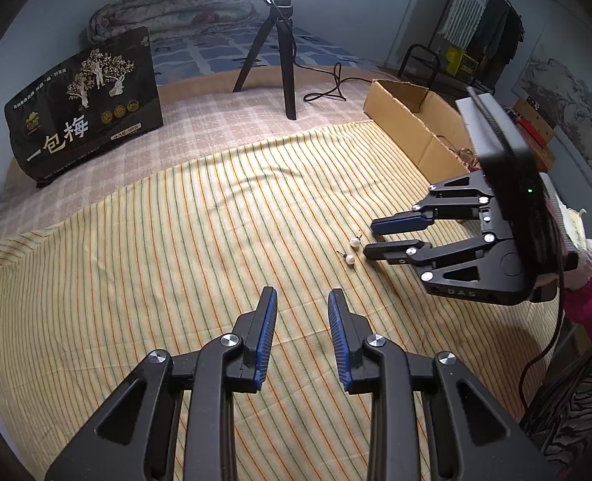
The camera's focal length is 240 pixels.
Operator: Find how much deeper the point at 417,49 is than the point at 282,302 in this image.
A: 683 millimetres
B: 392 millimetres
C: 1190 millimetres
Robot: C
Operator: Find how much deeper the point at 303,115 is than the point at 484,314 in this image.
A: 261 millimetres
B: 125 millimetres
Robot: B
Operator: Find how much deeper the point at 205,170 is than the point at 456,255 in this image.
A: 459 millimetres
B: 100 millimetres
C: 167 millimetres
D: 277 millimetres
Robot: B
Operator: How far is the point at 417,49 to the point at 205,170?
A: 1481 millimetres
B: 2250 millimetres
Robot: B
